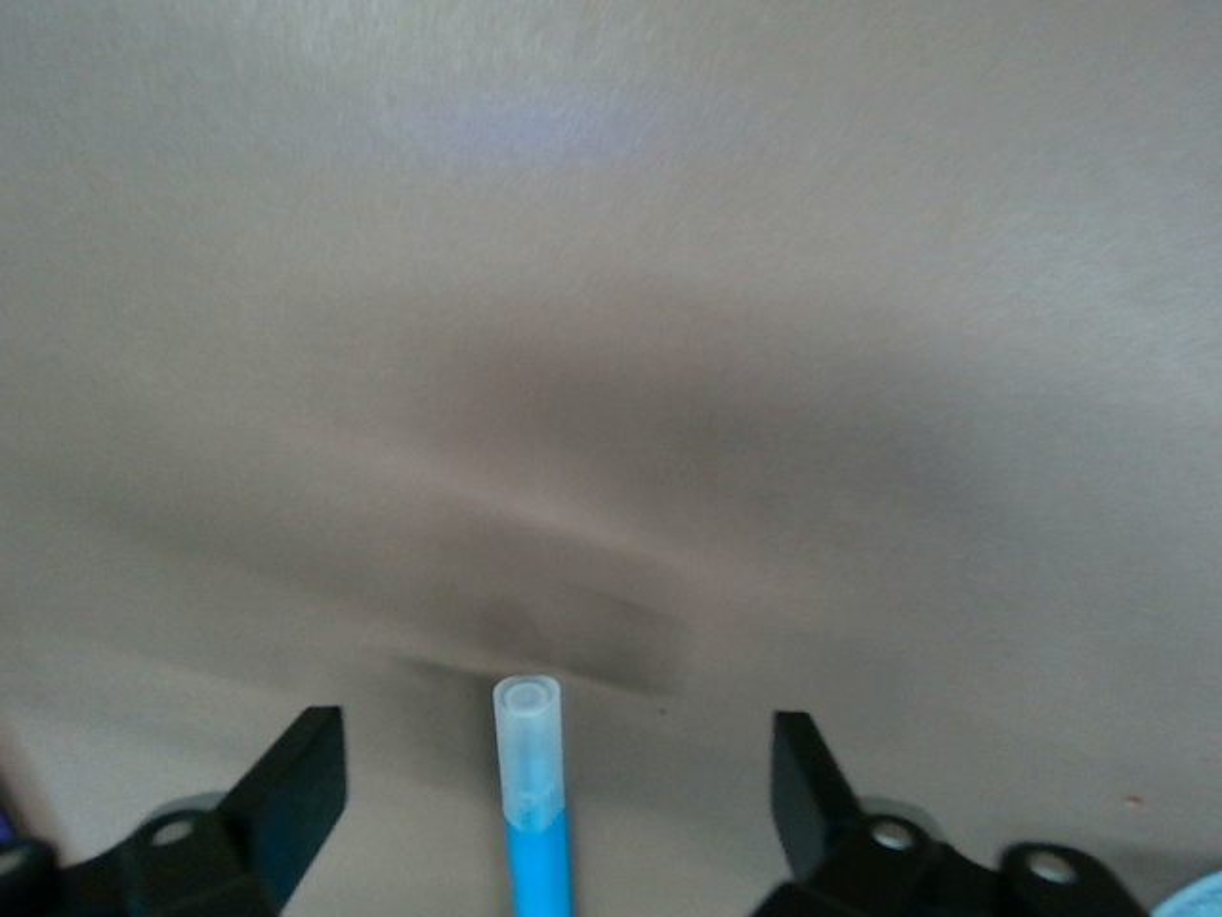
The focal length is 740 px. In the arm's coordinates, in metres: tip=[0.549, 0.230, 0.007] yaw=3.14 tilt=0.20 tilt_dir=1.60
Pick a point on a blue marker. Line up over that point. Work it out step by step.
Blue marker: pixel (524, 698)
Where the gripper would land: (569, 695)
Gap right in the image ~ -0.011 m
Gap up in the image ~ 0.001 m
Image right, in the arm's axes = (cos(yaw), sin(yaw)) = (cos(3.14), sin(3.14)) = (-1.000, 0.002)
Image up, in the arm's axes = (-sin(yaw), cos(yaw)) = (-0.002, -1.000)
Move = gap right * image right + gap up * image up = -0.011 * (-1.000, 0.002) + 0.001 * (-0.002, -1.000) = (0.011, -0.001) m
Goal = tip + move = (0.549, 0.230) + (0.011, -0.001) = (0.560, 0.229) m
Length of the move = sqrt(0.011**2 + (-0.001)**2) = 0.011 m
Lined up to begin with (within 0.02 m)? 0.011 < 0.02, so yes
